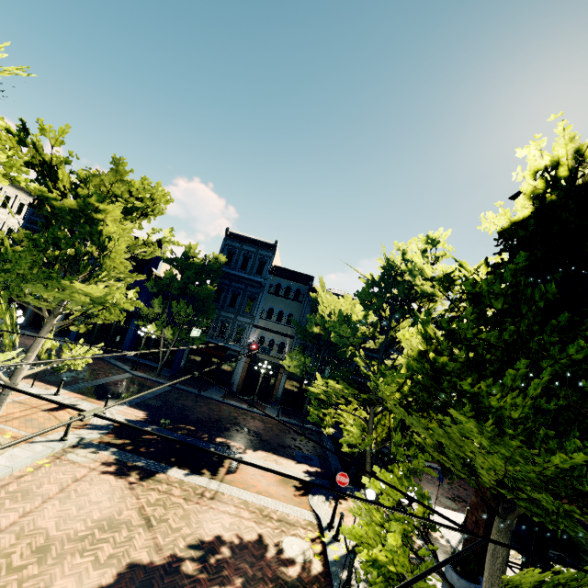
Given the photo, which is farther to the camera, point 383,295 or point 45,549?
point 383,295

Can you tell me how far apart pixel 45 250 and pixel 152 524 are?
8439 mm

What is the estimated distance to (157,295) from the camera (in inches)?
1098

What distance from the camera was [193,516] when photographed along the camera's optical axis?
9.23 m

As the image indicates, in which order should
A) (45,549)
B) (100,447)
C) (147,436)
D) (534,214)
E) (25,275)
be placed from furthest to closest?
(147,436) > (100,447) > (25,275) > (45,549) > (534,214)

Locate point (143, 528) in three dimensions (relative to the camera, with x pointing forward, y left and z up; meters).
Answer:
(8.18, 4.18, -6.53)

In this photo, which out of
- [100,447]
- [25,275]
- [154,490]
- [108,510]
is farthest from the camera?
[100,447]

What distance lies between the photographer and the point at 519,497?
3.84m

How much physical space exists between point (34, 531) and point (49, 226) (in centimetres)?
797

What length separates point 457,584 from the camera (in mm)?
8461

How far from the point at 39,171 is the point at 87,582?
10037 mm

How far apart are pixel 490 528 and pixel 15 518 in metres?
13.2

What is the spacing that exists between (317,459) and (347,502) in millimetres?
3892

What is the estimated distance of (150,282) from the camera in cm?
2431

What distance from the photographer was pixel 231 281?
28578 mm

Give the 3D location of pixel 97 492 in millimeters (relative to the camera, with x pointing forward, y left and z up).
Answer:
(9023, 6020, -6105)

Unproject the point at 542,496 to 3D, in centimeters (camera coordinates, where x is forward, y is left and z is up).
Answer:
(344, -290, -237)

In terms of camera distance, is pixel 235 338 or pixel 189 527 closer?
pixel 189 527

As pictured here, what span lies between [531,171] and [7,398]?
588 inches

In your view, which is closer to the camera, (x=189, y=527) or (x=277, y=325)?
(x=189, y=527)

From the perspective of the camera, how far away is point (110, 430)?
42.7 ft

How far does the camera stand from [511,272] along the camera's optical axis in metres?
3.61

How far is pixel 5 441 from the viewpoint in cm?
991
